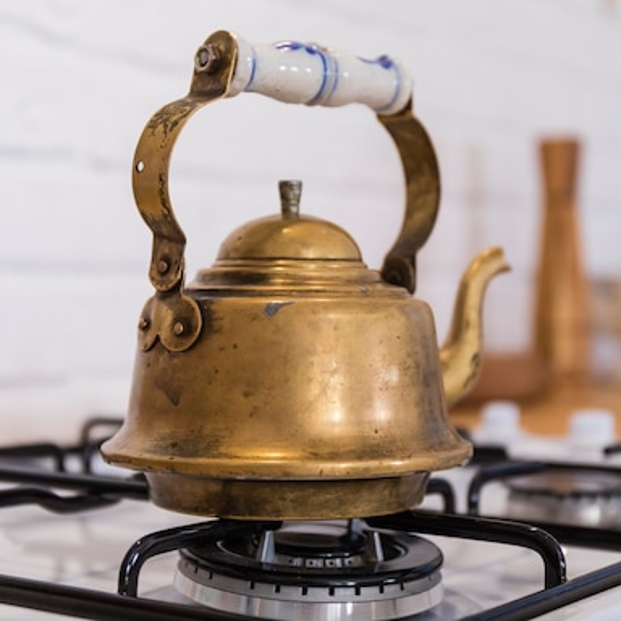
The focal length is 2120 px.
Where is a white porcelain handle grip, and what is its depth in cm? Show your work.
Location: (321, 76)
Opposite edges: (236, 65), (411, 88)
Apparent span = sqrt((411 - 236)**2 + (88 - 65)**2) = 177 px
True span ~ 9.7 cm
Depth = focal length * true span / apparent span = 2120 * 9.7 / 177 = 116.2 cm
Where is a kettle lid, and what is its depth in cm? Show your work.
Location: (290, 235)
Opposite edges: (227, 236), (350, 235)
Apparent span = sqrt((350 - 227)**2 + (236 - 235)**2) = 123 px
True span ~ 6.8 cm
Depth = focal length * true span / apparent span = 2120 * 6.8 / 123 = 117.2 cm
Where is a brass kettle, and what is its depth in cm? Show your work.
Location: (296, 327)
Opposite edges: (291, 516), (301, 46)
Apparent span = sqrt((301 - 291)**2 + (516 - 46)**2) = 470 px
True span ~ 25.2 cm
Depth = focal length * true span / apparent span = 2120 * 25.2 / 470 = 113.7 cm
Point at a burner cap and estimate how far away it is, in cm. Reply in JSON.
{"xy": [574, 497], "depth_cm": 139.0}
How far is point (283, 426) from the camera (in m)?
1.11
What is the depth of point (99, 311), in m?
1.75
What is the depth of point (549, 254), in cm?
232.3
